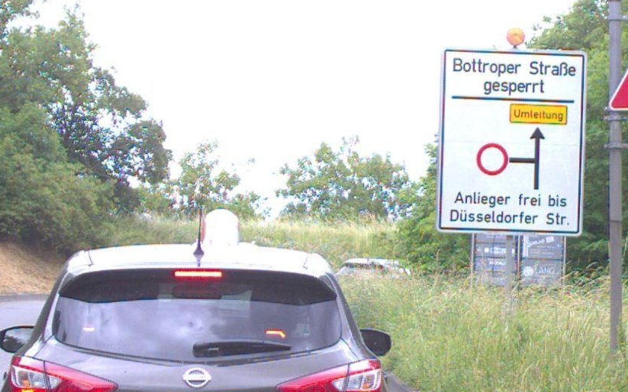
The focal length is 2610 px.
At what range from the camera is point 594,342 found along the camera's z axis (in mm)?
17654

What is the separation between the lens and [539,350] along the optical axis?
21289 millimetres

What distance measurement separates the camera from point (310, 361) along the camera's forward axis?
429 inches

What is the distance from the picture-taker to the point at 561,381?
17389 mm

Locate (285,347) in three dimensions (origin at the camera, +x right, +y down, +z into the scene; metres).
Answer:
(-0.12, 0.62, 10.81)

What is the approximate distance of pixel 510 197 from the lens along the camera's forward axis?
28374mm

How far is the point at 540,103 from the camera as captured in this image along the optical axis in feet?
93.4

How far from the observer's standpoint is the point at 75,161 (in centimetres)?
7953

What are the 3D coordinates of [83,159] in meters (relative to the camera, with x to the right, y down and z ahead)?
(-7.00, -1.09, 79.83)

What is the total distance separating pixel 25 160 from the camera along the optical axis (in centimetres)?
7778

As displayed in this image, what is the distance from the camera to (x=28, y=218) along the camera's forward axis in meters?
77.7
